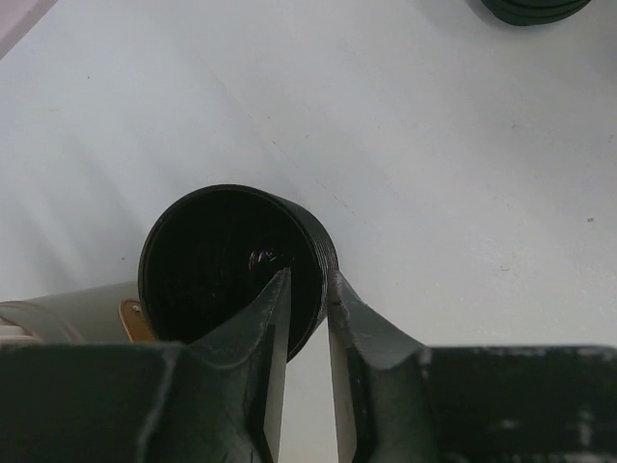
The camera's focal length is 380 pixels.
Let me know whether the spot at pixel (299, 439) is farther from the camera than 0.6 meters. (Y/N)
N

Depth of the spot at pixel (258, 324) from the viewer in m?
0.091 meters

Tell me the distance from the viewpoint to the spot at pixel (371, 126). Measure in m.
0.301 meters

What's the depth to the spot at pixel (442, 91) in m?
0.291 meters

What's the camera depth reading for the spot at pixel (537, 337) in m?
0.277 meters

